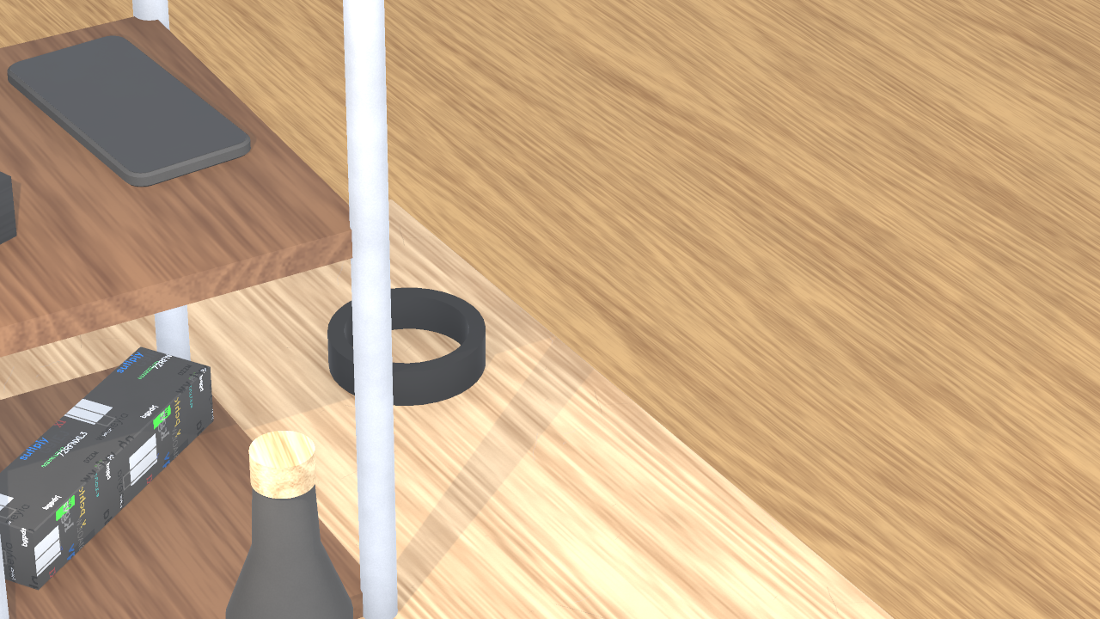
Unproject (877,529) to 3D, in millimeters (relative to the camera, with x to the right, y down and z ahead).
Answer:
(305, 204, 2864)

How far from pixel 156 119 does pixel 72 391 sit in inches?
10.43

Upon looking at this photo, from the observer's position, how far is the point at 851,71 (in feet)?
11.94

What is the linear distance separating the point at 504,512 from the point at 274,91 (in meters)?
1.89

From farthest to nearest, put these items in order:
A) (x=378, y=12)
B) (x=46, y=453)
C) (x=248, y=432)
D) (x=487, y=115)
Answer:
1. (x=487, y=115)
2. (x=248, y=432)
3. (x=46, y=453)
4. (x=378, y=12)

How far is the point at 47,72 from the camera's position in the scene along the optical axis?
166.6 cm

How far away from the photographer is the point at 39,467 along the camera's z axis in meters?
1.69

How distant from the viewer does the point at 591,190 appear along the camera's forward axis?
3395 mm

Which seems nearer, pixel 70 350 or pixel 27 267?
pixel 27 267

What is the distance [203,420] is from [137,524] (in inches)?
3.81

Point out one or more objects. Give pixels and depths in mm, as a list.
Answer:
- box (98, 461): 1698 mm

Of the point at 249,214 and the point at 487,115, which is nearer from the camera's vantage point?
the point at 249,214

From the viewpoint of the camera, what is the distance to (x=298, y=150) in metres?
3.46

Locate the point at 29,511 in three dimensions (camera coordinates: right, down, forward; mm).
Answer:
(-280, 109, 1657)

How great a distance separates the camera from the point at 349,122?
1510mm

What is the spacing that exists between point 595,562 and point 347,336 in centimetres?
26.0

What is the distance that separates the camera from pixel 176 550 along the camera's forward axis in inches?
66.72

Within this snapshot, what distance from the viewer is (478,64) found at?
364.5 cm
